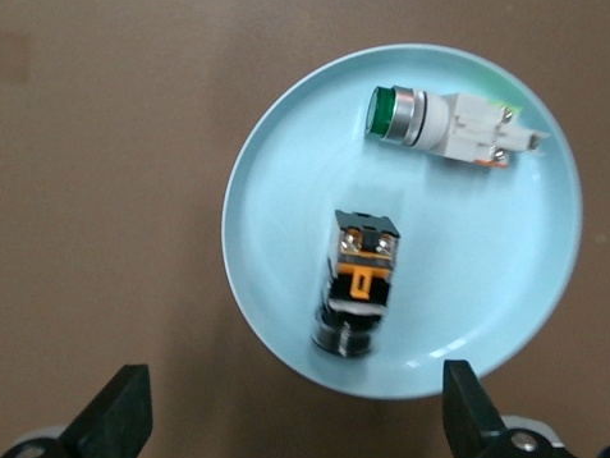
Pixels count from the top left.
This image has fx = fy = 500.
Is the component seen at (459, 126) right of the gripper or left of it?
Right

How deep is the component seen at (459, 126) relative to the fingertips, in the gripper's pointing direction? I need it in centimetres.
6.6 centimetres

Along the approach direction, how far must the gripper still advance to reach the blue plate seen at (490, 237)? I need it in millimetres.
107 millimetres

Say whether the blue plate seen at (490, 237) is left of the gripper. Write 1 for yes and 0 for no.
0

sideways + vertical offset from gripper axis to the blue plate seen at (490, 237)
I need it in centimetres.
9.6 centimetres right, 2.5 centimetres up

